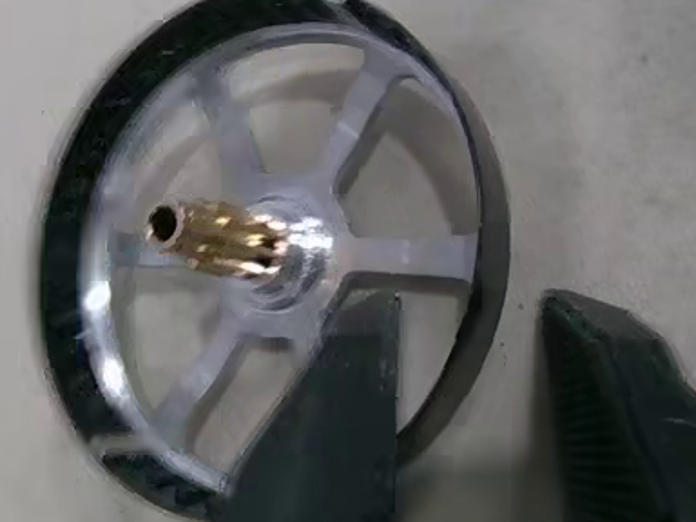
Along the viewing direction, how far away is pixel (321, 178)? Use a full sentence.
The scene depth at pixel (321, 178) is 11.6 centimetres.

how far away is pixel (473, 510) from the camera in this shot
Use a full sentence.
The depth of pixel (473, 510) is 9.6 centimetres.

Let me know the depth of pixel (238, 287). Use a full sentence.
Seen from the camera, pixel (238, 287) lies at a depth of 11.8 centimetres.

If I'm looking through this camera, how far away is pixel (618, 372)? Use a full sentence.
The scene depth at pixel (618, 372) is 7.4 centimetres.

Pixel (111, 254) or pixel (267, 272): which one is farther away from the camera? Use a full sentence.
When pixel (111, 254) and pixel (267, 272) are compared by camera distance, the farther is pixel (111, 254).

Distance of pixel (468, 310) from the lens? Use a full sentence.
Pixel (468, 310) sits 9.9 centimetres from the camera.

